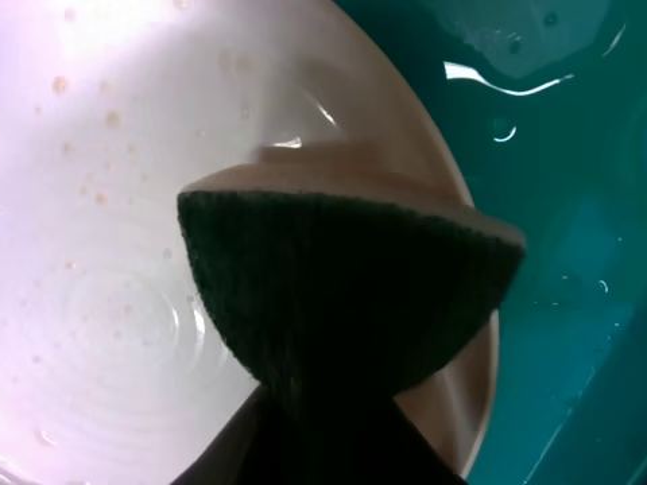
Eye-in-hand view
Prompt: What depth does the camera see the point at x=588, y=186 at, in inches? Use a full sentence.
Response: Measured from the camera, the point at x=588, y=186 is 3.8 in away.

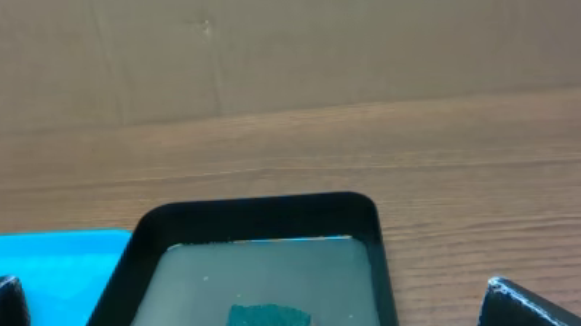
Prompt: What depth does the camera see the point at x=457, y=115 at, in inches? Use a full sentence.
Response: Measured from the camera, the point at x=457, y=115 is 22.2 in away.

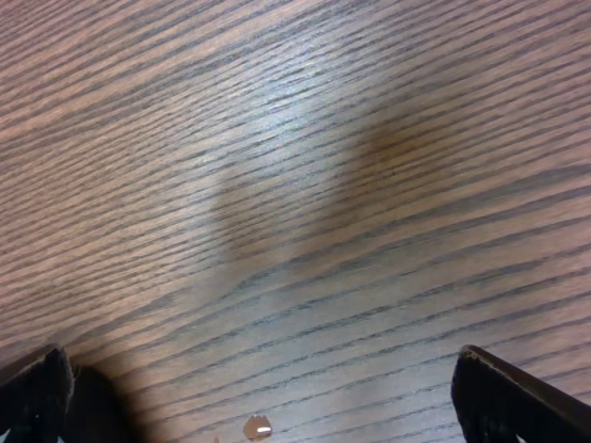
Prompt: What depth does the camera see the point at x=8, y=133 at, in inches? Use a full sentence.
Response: Measured from the camera, the point at x=8, y=133 is 6.6 in away.

